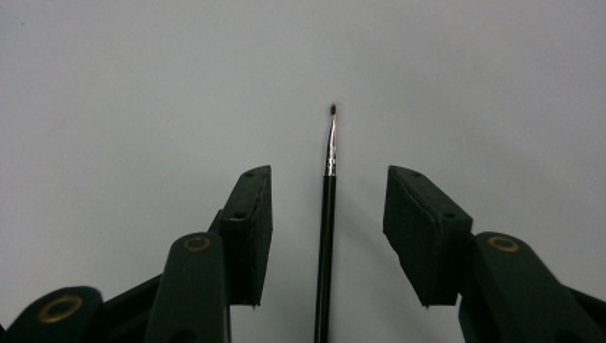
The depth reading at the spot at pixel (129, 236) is 0.141m.
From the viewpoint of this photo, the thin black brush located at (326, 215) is 0.141m away.
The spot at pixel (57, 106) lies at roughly 0.155m from the camera.
